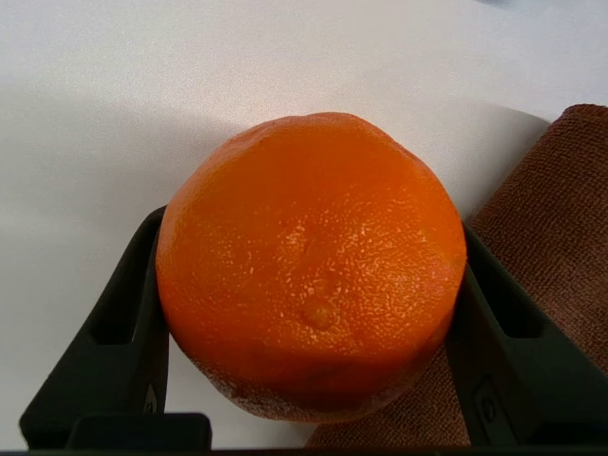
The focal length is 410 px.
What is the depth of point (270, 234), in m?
0.075
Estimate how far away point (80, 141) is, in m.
0.135
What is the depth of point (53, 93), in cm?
13.2
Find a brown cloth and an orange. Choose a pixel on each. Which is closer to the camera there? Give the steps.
Brown cloth: pixel (571, 223), depth ≈ 12.0 cm
Orange: pixel (312, 246), depth ≈ 7.4 cm
Depths: 7.4 < 12.0
Answer: orange
